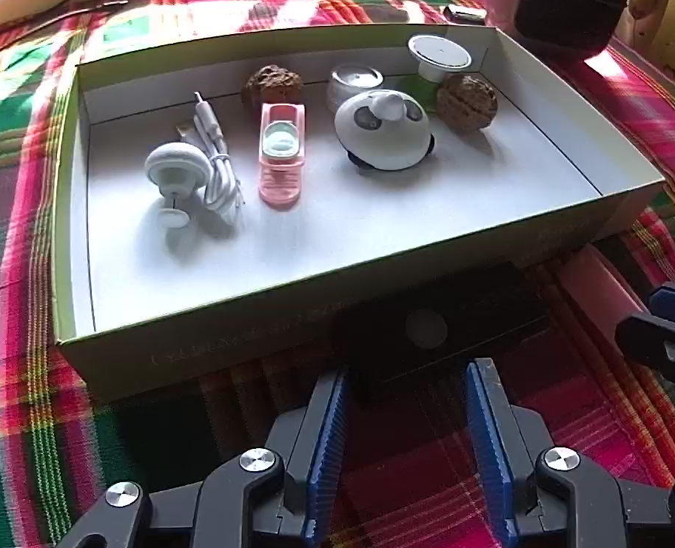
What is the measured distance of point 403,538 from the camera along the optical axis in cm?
11.1

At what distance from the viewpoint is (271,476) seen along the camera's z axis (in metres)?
0.077

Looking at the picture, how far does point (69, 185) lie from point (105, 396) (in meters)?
0.074

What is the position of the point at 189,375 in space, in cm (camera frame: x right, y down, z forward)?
(-4.4, 3.0, 12.7)

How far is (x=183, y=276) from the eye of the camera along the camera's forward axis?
15.1 centimetres

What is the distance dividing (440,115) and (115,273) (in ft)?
0.555

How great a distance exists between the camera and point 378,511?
11.5 cm

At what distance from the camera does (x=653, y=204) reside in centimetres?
21.3

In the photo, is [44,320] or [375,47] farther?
[375,47]

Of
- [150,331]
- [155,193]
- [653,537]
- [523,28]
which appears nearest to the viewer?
[653,537]

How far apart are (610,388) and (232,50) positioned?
8.68 inches

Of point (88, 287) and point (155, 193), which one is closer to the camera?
point (88, 287)

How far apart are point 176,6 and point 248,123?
17.2 centimetres

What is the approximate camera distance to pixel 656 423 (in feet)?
0.443

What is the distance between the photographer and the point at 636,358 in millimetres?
131

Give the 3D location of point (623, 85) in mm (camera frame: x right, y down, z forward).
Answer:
(243, -165, 313)

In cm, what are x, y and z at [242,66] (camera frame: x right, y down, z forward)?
(-5.0, -10.1, 20.5)

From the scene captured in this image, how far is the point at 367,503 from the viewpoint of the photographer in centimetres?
11.6

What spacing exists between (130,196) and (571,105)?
0.218 m

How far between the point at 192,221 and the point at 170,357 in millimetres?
66

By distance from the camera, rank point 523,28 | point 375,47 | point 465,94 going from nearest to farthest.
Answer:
point 465,94 < point 375,47 < point 523,28

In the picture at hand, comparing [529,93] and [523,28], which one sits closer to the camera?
[529,93]

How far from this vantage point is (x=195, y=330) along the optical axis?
0.110m
